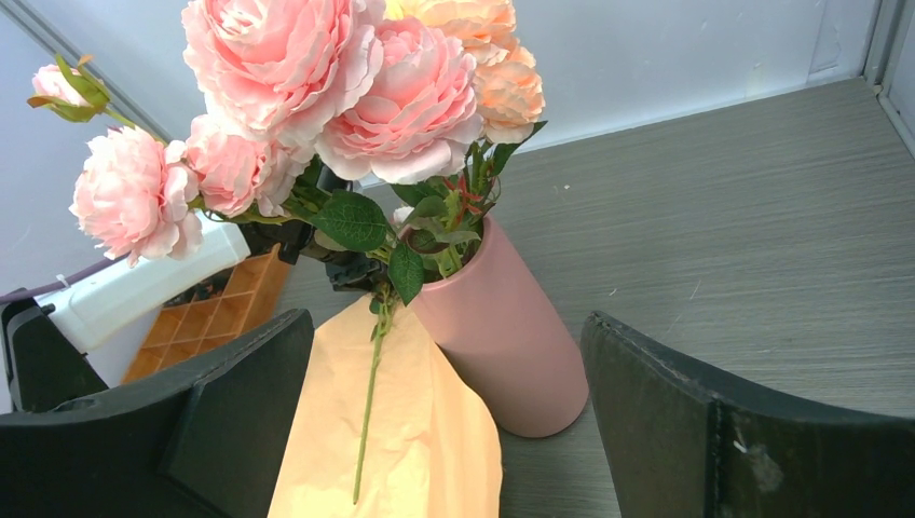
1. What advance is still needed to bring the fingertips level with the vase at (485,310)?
0.115 m
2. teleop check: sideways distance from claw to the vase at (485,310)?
right: 0.028 m
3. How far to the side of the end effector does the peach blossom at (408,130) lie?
left: 0.014 m
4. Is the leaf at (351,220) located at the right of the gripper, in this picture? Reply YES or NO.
NO
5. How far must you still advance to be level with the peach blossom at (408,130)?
0.077 m
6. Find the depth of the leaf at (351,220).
0.283 m
